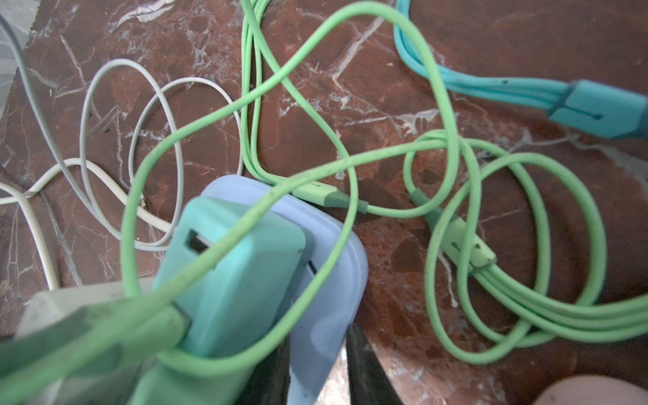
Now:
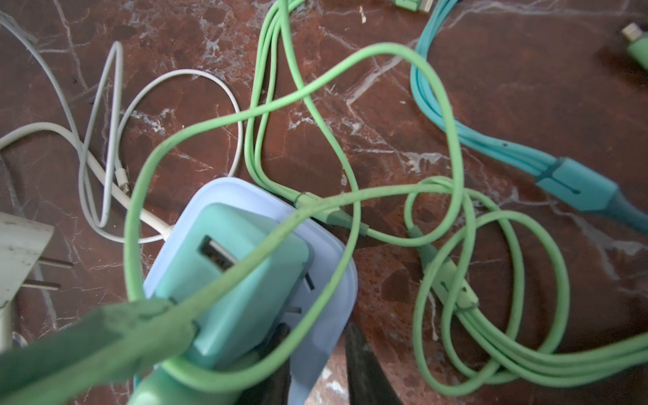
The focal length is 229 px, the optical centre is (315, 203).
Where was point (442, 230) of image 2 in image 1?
[446, 188]
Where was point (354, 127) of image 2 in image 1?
[343, 100]
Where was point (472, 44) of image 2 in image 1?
out of view
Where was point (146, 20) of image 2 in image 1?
[141, 44]
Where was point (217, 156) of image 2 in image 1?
[218, 157]
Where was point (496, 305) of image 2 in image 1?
[521, 260]
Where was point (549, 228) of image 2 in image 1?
[573, 166]
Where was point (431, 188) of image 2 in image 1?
[426, 145]
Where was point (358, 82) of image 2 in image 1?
[341, 55]
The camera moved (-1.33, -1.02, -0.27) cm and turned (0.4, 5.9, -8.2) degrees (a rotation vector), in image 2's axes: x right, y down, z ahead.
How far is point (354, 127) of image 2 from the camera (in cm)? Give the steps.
Match in image 1: (343, 100)
Lens distortion: small, but non-square pixels can throw off triangulation
Depth by eye: about 13.8 cm
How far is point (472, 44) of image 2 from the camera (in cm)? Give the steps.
Match in image 1: out of view, so can't triangulate
Depth by eye: about 13.0 cm
